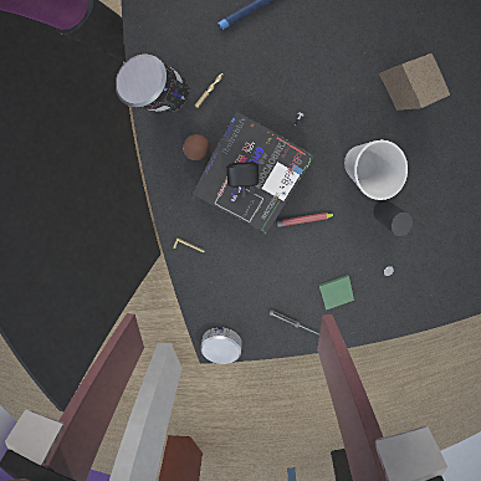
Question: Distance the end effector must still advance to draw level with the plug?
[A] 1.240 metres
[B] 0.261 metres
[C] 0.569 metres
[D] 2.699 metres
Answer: B

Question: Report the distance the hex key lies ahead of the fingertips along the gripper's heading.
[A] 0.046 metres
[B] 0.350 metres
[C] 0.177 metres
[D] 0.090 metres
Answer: B

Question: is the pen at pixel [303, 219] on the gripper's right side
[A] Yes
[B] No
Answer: A

